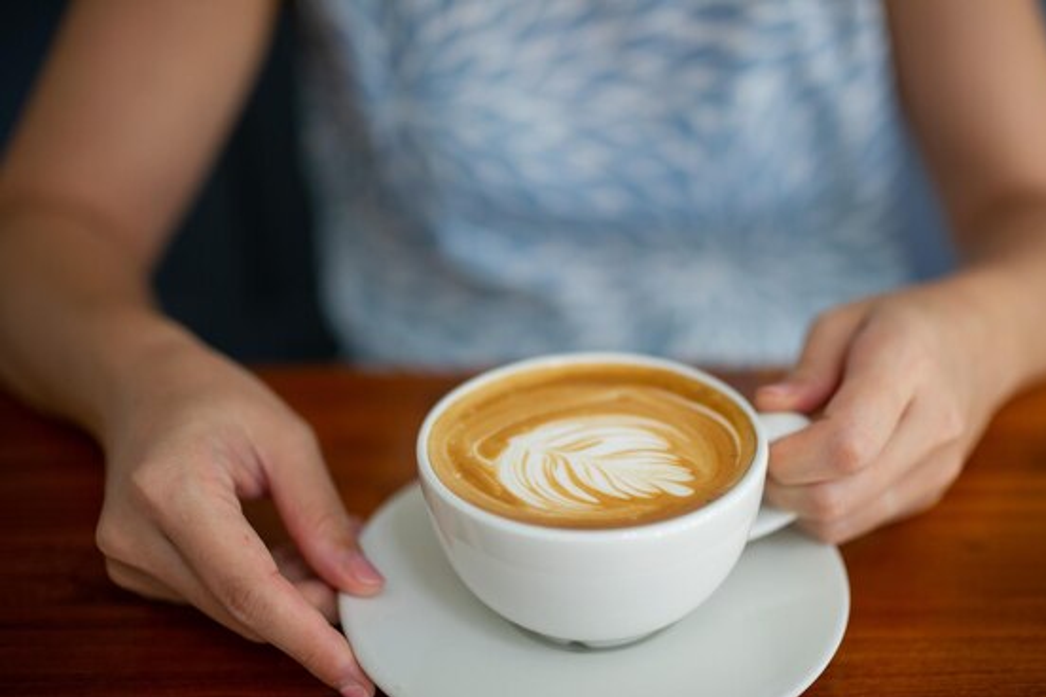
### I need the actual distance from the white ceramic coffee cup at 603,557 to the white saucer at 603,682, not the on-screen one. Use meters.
0.043

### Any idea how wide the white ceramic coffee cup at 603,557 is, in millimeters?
104

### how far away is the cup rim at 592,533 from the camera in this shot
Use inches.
17.5

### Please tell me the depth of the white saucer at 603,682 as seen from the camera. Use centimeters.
46.3

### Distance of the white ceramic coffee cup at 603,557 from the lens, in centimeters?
44.6

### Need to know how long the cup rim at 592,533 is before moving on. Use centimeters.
10.3

